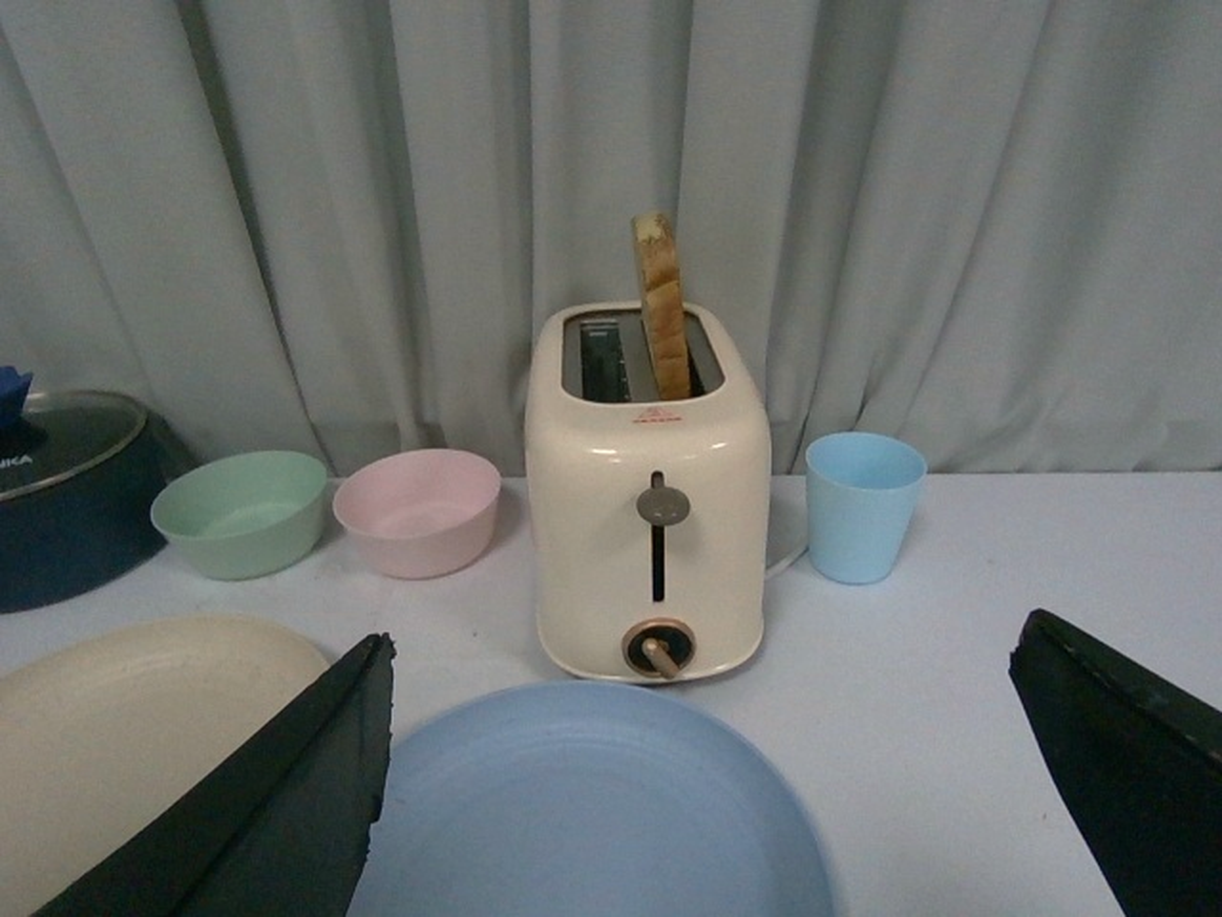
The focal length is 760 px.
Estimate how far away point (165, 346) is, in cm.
56.8
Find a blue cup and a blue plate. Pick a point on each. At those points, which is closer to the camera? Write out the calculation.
Blue cup: pixel (863, 533), depth ≈ 48.9 cm
Blue plate: pixel (558, 797), depth ≈ 36.9 cm
Depths: 36.9 < 48.9
Closer to the camera: blue plate
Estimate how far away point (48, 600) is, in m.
0.520
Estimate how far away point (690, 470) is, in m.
0.364
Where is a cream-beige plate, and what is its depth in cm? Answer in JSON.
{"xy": [125, 717], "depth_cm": 42.1}
